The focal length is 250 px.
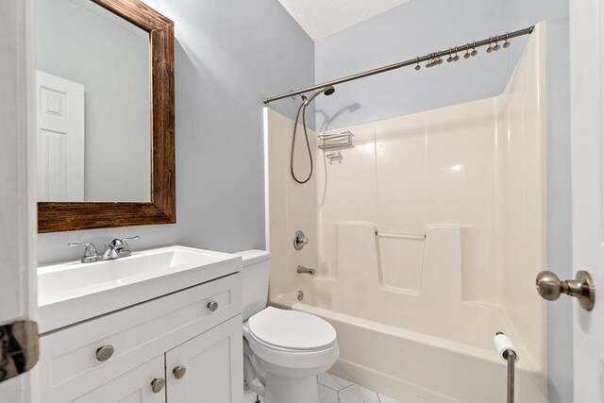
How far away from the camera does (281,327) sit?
1.24 metres

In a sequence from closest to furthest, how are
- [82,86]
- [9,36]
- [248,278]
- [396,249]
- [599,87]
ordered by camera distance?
[9,36], [599,87], [82,86], [248,278], [396,249]

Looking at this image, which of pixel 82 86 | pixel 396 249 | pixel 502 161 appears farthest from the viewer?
pixel 396 249

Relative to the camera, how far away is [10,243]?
0.75 ft

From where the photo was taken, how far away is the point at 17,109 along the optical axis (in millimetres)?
237

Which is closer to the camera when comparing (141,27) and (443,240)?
(141,27)

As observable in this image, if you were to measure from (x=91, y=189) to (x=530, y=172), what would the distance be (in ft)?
5.89

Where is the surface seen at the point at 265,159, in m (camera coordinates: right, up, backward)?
(-0.25, 0.29, -1.70)

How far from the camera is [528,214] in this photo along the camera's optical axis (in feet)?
3.60

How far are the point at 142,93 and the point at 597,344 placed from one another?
152 centimetres

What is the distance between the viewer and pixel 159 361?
683 mm

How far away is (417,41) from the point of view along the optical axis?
1895 mm

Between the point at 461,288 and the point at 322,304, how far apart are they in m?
1.03

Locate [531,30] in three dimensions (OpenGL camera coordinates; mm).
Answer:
(992, 738, -1066)

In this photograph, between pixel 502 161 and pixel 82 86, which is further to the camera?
pixel 502 161

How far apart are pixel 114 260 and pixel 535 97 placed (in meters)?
1.74

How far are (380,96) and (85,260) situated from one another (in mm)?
2103

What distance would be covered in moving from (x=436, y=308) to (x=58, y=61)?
233 cm

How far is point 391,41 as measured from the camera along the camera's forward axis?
1.99 m

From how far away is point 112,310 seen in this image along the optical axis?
23.1 inches

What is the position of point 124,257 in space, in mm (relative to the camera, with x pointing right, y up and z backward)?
(-668, -209, -928)

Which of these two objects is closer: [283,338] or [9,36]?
[9,36]

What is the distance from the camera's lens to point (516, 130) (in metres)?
1.29
